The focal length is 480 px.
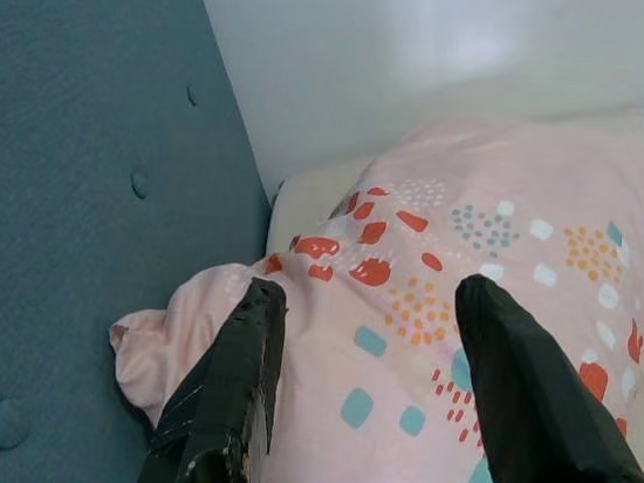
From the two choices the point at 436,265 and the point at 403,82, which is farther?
the point at 403,82

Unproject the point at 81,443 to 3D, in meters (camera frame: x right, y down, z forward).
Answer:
(-0.131, 0.110, 0.257)

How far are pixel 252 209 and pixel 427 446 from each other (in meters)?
0.539

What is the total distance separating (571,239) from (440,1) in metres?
0.510

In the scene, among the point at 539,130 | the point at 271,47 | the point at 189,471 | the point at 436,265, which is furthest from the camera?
the point at 271,47

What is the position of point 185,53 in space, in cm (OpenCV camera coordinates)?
(-16.3, -22.5, 57.7)

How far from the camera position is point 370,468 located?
283 mm

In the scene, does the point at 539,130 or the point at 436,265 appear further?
the point at 539,130

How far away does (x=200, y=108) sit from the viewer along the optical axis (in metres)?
0.595

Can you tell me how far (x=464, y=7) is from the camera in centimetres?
77.1

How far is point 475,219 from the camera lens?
1.436ft

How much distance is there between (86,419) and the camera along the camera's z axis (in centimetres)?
26.5

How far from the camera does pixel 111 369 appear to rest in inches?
11.74

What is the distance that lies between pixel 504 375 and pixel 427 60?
82.1 centimetres

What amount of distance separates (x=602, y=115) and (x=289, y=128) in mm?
567

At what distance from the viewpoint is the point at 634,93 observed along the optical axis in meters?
0.868

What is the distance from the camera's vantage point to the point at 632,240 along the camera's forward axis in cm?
44.5

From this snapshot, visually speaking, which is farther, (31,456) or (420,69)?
(420,69)

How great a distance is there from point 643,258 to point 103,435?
0.472 metres

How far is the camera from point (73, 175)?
0.979ft

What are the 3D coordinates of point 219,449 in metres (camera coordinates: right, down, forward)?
(-0.013, 0.027, 0.062)

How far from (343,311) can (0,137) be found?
0.232 meters

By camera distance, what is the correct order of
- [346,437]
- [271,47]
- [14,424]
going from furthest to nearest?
[271,47]
[346,437]
[14,424]
